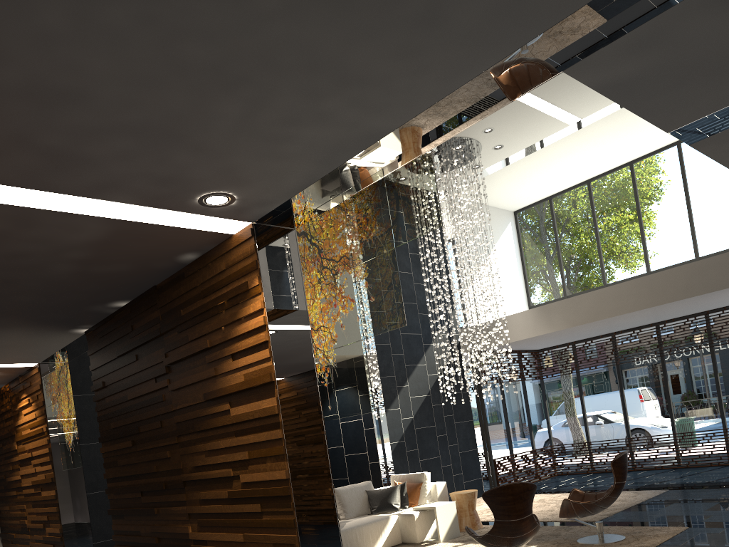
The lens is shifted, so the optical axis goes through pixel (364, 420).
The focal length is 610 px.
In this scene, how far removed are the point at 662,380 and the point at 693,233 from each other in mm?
2693

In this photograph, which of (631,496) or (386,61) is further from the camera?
(631,496)

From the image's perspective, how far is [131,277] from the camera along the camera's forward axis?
4.21m

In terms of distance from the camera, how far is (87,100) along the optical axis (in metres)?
2.16

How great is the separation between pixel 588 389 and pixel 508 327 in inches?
106

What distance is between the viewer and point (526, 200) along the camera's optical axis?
1307cm

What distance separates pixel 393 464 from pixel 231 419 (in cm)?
653

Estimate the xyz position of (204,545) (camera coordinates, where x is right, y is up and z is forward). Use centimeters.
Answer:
(-112, -87, 430)

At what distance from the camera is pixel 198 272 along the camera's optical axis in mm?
4021

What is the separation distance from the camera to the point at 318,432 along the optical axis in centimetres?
368

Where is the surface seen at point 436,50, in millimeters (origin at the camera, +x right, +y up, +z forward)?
(256, 1311, 2176)

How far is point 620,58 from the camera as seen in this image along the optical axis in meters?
2.40

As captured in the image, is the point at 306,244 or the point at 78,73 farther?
the point at 306,244

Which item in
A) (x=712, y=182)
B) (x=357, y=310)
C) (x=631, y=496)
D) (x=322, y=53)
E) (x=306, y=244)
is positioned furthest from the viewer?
(x=712, y=182)

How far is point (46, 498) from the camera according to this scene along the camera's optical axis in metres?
6.87

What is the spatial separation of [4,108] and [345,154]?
1384 mm

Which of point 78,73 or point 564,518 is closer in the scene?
point 78,73

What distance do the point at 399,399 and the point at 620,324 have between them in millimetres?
4294

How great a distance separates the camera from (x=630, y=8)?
2.10m

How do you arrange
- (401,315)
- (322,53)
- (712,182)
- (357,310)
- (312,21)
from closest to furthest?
(312,21), (322,53), (401,315), (357,310), (712,182)

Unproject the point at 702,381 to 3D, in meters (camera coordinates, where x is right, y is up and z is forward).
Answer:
(6.17, 0.72, 11.21)

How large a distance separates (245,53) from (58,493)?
5865mm

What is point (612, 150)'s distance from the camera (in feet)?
36.5
